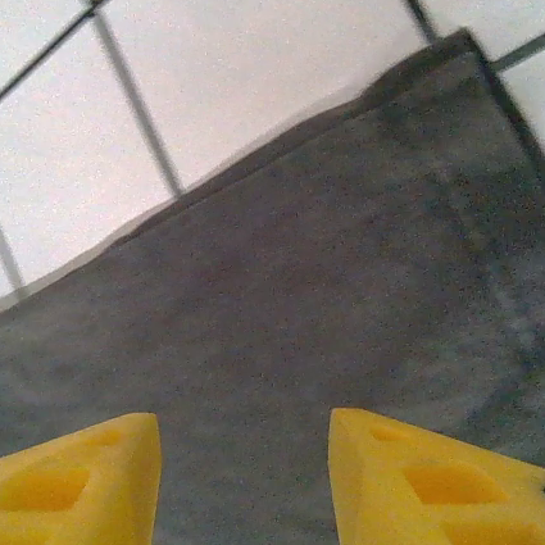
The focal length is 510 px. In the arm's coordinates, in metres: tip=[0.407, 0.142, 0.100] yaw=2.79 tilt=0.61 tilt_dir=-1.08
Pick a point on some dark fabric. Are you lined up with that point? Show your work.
Dark fabric: at (336, 284)
Going straight down, the gripper lands at: (361, 336)
Offset right in the picture ≈ -0.008 m
Offset up in the picture ≈ 0.017 m
Picture right, in the arm's axes = (cos(yaw), sin(yaw)) = (cos(2.79), sin(2.79)) = (-0.939, 0.344)
Picture up, in the arm's axes = (-sin(yaw), cos(yaw)) = (-0.344, -0.939)
Move = offset right · picture right + offset up · picture up = -0.008 · (-0.939, 0.344) + 0.017 · (-0.344, -0.939) = (0.002, -0.019) m
New position = tip + move = (0.407, 0.142) + (0.002, -0.019) = (0.409, 0.123) m
Distance to move = √(0.002² + (-0.019)²) = 0.019 m
Lined up (within 0.02 m)? 0.019 < 0.02, so yes
